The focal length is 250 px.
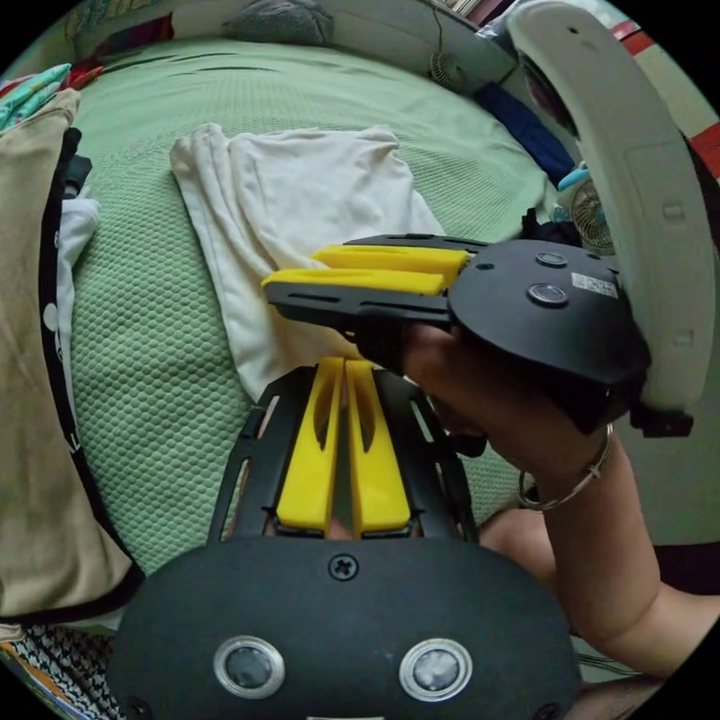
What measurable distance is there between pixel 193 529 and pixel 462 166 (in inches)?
25.33

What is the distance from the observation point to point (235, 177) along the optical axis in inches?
6.73

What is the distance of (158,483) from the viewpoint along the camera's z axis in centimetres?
12.9

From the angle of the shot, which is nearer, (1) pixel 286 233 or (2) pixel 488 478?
(1) pixel 286 233

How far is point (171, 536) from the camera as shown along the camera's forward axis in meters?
0.124

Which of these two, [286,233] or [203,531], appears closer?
[203,531]

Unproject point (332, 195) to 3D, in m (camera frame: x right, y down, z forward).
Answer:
(-0.026, -0.165, 0.224)

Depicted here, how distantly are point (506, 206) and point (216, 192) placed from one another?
0.506 meters

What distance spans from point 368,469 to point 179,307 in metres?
0.173

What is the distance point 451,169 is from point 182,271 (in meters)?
0.454

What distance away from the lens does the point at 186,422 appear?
147mm

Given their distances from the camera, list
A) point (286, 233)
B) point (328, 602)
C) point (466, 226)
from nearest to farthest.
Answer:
point (328, 602) → point (286, 233) → point (466, 226)

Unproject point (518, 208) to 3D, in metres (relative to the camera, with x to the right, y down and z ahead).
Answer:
(0.322, -0.309, 0.408)

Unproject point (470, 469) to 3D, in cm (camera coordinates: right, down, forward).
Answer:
(11.2, 10.7, 22.5)

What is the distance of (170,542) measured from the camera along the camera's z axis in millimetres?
122

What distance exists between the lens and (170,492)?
132 millimetres

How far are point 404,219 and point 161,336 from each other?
0.808 ft

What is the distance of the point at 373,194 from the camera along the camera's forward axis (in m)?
0.241

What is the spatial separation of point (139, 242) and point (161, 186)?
73 mm

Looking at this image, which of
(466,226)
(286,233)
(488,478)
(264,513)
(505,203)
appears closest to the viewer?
(264,513)

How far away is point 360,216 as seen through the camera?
0.762 ft

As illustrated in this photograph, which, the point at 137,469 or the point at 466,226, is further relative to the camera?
the point at 466,226

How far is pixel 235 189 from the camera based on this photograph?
0.172 meters
